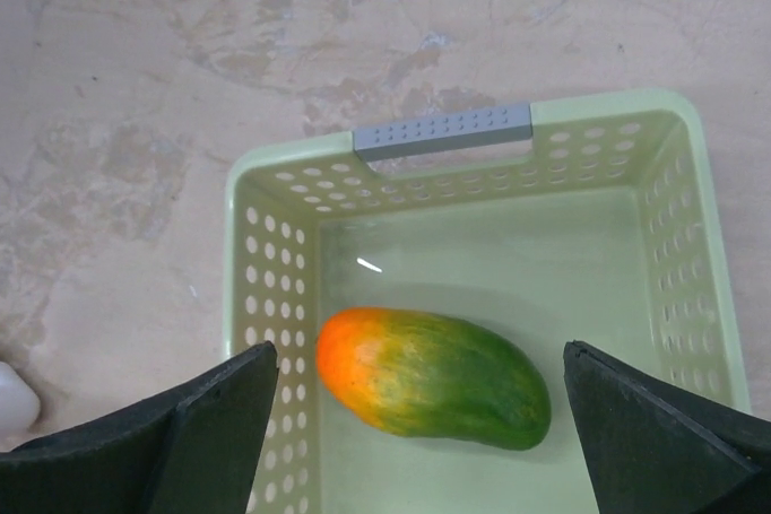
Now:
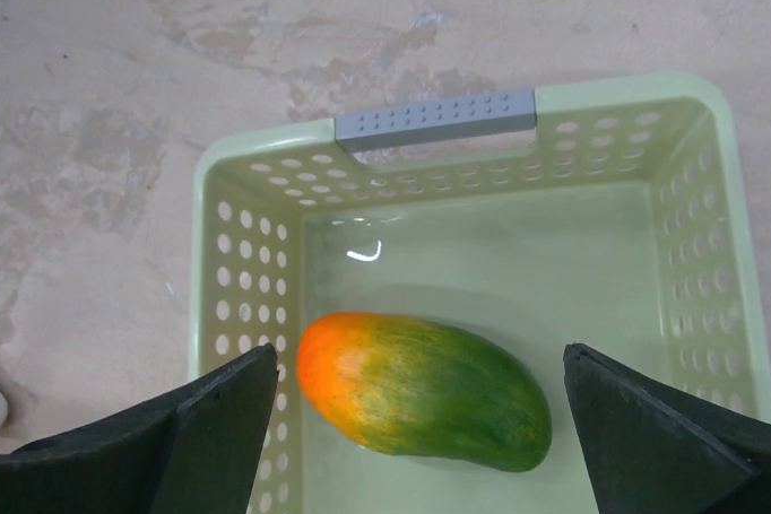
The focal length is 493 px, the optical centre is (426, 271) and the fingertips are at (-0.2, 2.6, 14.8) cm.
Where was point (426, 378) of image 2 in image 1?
[436, 364]
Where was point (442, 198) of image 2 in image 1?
[448, 203]
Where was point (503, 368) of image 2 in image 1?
[506, 354]
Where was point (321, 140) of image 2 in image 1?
[341, 151]
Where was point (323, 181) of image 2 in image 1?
[340, 188]
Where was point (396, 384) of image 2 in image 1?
[409, 369]
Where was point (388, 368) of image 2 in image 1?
[402, 355]
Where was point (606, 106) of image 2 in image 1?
[594, 118]
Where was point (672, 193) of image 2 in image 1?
[655, 196]
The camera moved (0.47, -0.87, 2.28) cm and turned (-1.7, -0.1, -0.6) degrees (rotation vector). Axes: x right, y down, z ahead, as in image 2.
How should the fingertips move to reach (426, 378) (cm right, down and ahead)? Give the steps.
Same point in image 1: (436, 364)
Lens distortion: small
Without the rotation = (436, 364) rotated by (1.7, 0.1, 0.6) degrees = (436, 349)
Parallax in y = 349 - 378 = -29 px
Pixels from centre = 349 - 271 = 78 px
Depth = (focal length · move down - pixels from centre · move ahead) / parallax = (493 · (-0.87) - 78 · 2.28) / (-29) = (-428.91 - 177.84) / (-29) = -606.75 / (-29) = 20.9 cm
Right of the camera = (x - centre x) · depth / focal length = (426 - 426) · 20.9 / 493 = 0.0 cm
Down from the camera = (y - centre y) · depth / focal length = (378 - 271) · 20.9 / 493 = 4.5 cm
From the fingertips = (right, down, depth) - fingertips = (0.0, 4.5, 20.9) - (-0.2, 2.6, 14.8) = (0.2, 1.9, 6.1) cm
Would closing now pinch that exact spot? no
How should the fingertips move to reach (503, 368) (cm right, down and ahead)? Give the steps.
Same point in image 1: (506, 354)
Lens distortion: small
Without the rotation = (506, 354) rotated by (1.7, 0.1, 0.6) degrees = (506, 340)
Parallax in y = 340 - 368 = -28 px
Pixels from centre = 340 - 271 = 69 px
Depth = (focal length · move down - pixels from centre · move ahead) / parallax = (493 · (-0.87) - 69 · 2.28) / (-28) = (-428.91 - 157.32) / (-28) = -586.23 / (-28) = 20.9 cm
Right of the camera = (x - centre x) · depth / focal length = (503 - 426) · 20.9 / 493 = 3.3 cm
Down from the camera = (y - centre y) · depth / focal length = (368 - 271) · 20.9 / 493 = 4.1 cm
From the fingertips = (right, down, depth) - fingertips = (3.3, 4.1, 20.9) - (-0.2, 2.6, 14.8) = (3.5, 1.5, 6.1) cm
Would closing now pinch that exact spot? no
